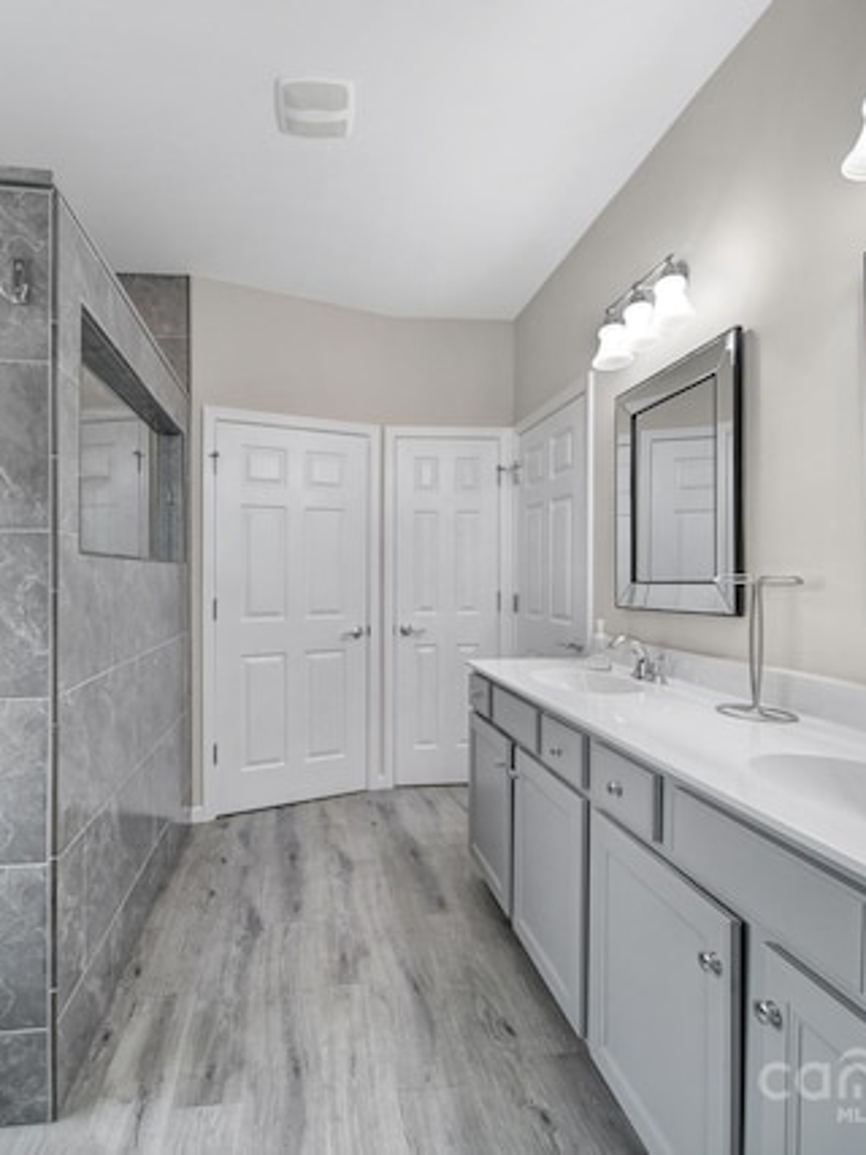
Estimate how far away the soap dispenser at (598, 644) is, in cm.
243.8
